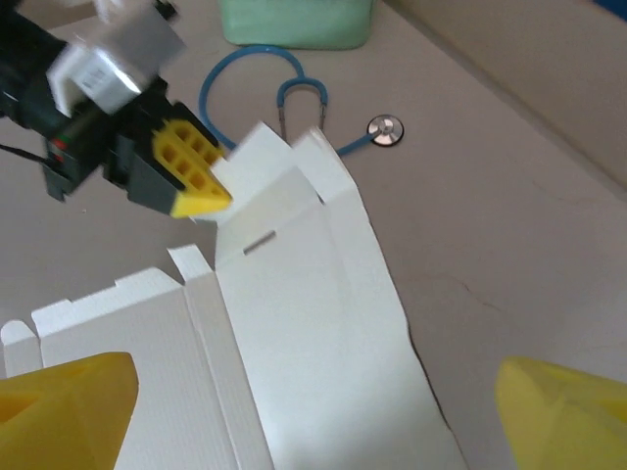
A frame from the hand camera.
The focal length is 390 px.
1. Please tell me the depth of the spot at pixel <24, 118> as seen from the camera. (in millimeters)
Depth: 226mm.
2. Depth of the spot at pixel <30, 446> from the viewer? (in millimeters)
Maybe 62mm.
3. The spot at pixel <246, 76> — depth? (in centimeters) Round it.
The depth is 54cm.
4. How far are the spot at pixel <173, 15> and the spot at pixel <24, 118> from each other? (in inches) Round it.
Close to 5in.
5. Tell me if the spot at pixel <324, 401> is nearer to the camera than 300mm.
yes
